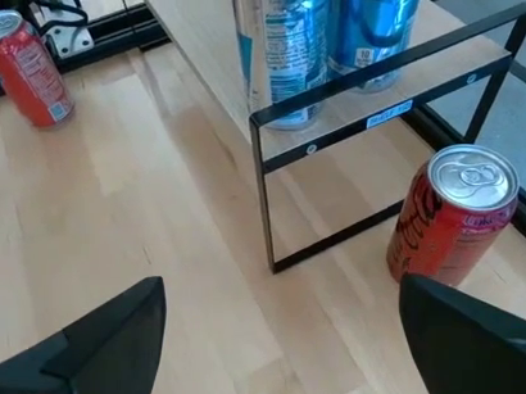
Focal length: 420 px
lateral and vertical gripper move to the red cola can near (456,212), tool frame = Right by 0.126 m / down by 0.026 m
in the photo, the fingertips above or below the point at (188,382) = Above
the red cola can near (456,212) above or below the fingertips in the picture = Above
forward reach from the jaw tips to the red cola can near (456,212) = 0.156 m
